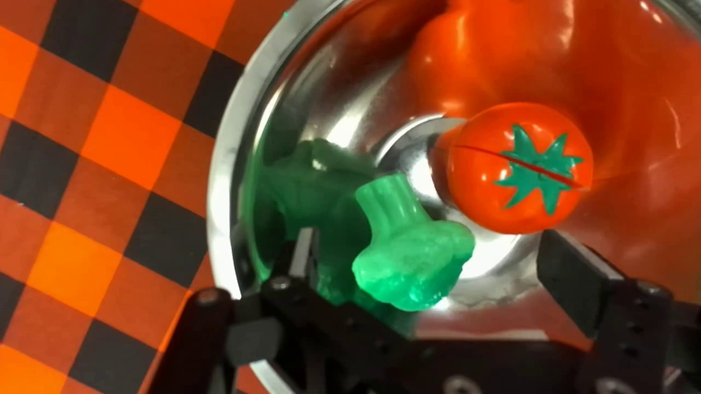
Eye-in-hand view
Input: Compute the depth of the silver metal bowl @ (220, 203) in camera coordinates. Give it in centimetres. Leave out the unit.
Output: 14.3
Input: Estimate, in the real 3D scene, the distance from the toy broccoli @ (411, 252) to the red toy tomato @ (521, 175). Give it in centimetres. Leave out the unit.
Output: 5.2
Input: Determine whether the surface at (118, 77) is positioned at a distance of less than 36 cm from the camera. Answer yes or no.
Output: yes
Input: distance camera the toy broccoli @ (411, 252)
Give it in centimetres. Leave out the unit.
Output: 16.2
